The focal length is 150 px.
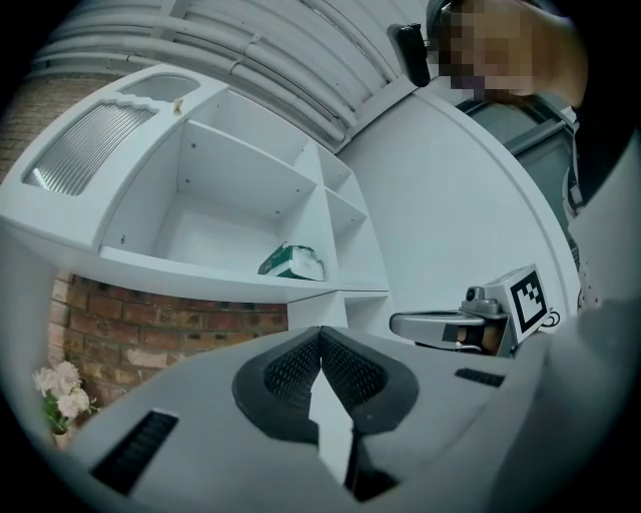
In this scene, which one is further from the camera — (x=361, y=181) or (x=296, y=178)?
(x=361, y=181)

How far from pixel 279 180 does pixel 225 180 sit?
0.518 ft

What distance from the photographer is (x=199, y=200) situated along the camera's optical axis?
386 mm

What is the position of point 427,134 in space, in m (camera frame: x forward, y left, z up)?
(0.765, -0.753, 0.855)

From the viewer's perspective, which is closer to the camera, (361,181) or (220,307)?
(220,307)

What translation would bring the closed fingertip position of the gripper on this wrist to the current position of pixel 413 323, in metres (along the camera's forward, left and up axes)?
(0.034, -0.094, -0.022)

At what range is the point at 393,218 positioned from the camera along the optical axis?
0.900m

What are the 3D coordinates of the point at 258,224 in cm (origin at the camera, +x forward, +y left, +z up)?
(51.9, 22.3, 11.1)

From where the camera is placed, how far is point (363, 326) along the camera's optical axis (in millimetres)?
542

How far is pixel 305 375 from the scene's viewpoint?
82 mm

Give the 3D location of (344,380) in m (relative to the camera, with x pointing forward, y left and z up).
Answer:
(0.075, -0.014, -0.075)

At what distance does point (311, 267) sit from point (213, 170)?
1.215 feet

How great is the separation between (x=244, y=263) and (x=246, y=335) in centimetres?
23.1

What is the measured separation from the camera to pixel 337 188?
79.9 centimetres

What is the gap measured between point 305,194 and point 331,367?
47.0cm

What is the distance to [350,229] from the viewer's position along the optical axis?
2.215ft

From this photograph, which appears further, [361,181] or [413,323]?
[361,181]

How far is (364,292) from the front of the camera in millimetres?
400

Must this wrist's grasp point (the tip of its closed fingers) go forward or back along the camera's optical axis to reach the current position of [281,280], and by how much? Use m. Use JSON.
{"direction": "forward", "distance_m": 0.137}

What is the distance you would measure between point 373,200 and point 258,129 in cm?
84.4

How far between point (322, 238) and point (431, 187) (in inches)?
32.61

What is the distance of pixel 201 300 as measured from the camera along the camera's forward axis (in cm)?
36.5

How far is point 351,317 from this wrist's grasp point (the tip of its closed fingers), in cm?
53.4

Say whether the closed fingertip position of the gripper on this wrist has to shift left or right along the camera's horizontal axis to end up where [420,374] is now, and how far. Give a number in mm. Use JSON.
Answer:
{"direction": "right", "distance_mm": 29}

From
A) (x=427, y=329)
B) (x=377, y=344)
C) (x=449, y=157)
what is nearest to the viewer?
(x=377, y=344)

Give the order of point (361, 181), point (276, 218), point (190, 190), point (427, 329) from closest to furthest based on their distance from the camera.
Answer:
1. point (427, 329)
2. point (190, 190)
3. point (276, 218)
4. point (361, 181)

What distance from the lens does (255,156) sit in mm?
322
